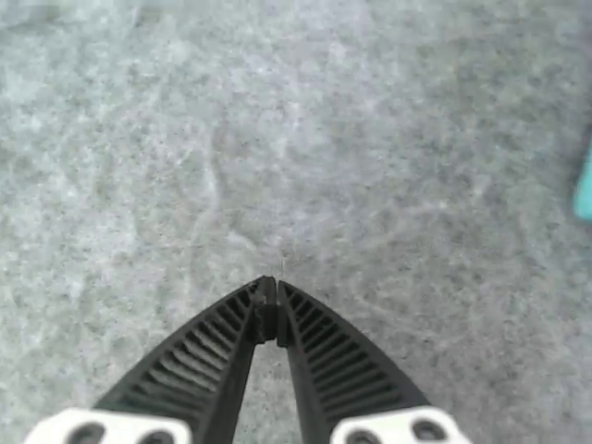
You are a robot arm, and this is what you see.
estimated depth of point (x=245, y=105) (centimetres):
14.0
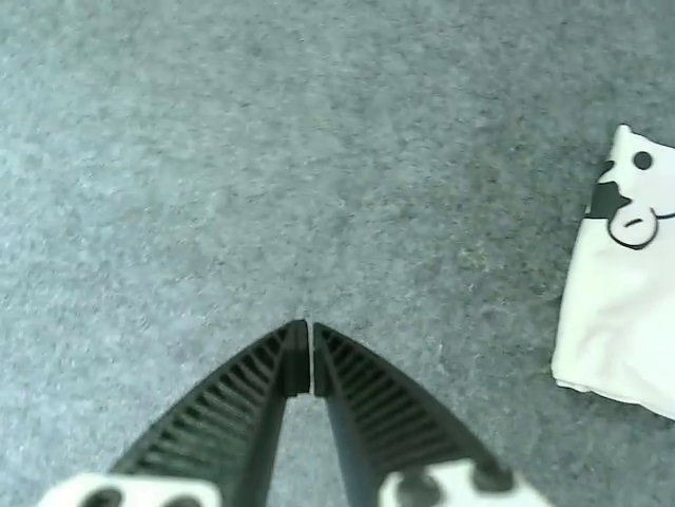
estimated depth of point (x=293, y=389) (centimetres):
12.2
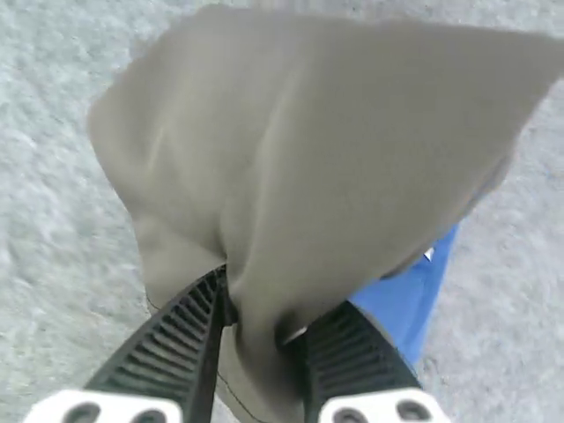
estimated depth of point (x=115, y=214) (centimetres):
26.2
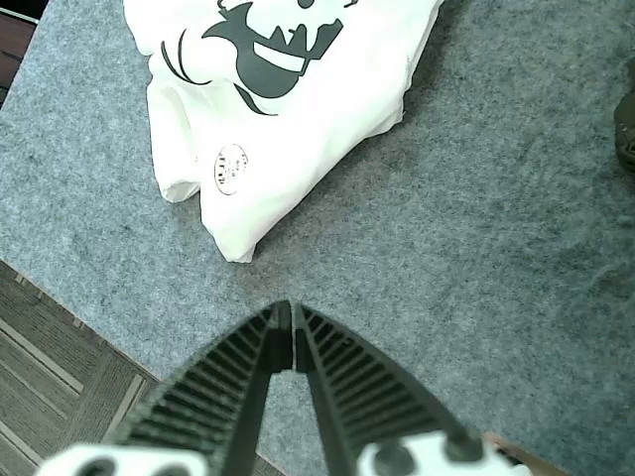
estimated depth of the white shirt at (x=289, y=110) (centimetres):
21.6
